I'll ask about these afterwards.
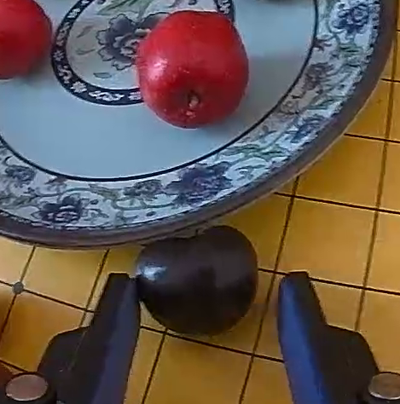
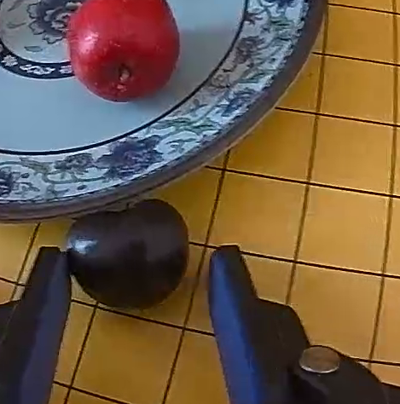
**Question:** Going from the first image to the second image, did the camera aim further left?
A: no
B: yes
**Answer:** A

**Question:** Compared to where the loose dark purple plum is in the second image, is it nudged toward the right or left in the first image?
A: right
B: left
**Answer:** A

